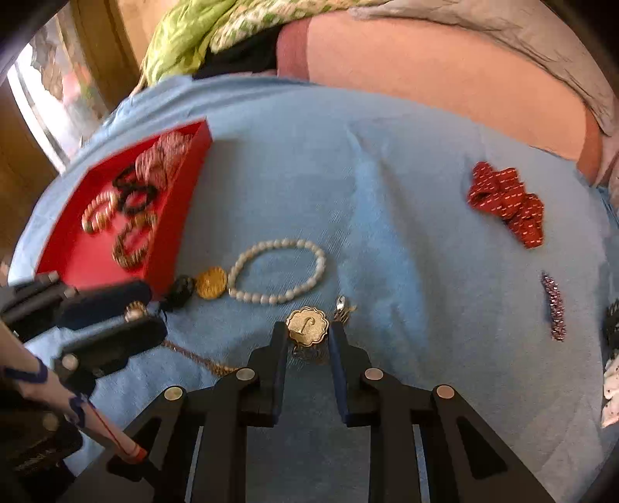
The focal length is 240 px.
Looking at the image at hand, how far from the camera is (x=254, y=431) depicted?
0.109 metres

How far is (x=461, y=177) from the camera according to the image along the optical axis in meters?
0.197

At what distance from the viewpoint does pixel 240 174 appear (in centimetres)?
22.2

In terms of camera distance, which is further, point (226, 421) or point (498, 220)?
point (498, 220)

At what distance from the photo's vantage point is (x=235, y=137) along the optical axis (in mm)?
268

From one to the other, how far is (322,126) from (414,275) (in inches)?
8.75

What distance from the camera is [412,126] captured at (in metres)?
0.254

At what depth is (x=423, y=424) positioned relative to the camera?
0.061 metres

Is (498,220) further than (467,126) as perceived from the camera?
No

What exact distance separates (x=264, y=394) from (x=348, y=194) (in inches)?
6.62

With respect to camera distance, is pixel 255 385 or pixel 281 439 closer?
pixel 255 385

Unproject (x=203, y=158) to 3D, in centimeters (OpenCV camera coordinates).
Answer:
(-12.0, -12.8, 24.1)

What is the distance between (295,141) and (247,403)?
259 mm

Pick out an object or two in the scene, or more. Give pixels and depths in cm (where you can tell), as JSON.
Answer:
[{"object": "gold chain", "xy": [197, 360]}, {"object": "scalloped gold pendant", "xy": [308, 324], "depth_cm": 12.0}]

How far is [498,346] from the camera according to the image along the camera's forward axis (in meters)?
0.115

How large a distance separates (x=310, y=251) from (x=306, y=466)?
14.0 centimetres

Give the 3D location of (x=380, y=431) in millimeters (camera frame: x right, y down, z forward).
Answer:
(21, 46, 52)

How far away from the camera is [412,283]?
0.142m
